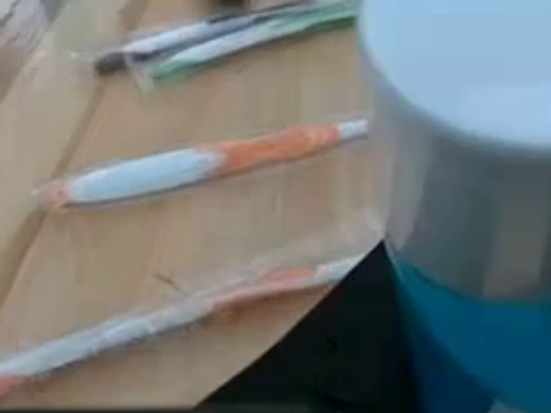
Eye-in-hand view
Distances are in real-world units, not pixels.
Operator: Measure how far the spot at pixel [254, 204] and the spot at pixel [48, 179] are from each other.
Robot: The direct distance between the spot at pixel [254, 204] and the spot at pixel [48, 179] works out to 8.7cm.
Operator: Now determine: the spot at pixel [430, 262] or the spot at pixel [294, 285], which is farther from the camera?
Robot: For the spot at pixel [430, 262] versus the spot at pixel [294, 285], the deeper object is the spot at pixel [294, 285].
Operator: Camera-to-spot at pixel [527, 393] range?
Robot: The estimated depth of the spot at pixel [527, 393] from the camera is 6.5cm.
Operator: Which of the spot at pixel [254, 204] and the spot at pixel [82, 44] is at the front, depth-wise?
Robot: Between the spot at pixel [254, 204] and the spot at pixel [82, 44], the one that comes first in depth is the spot at pixel [254, 204].
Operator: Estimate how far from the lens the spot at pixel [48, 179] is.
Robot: Seen from the camera, the spot at pixel [48, 179] lies at a depth of 31.8cm.
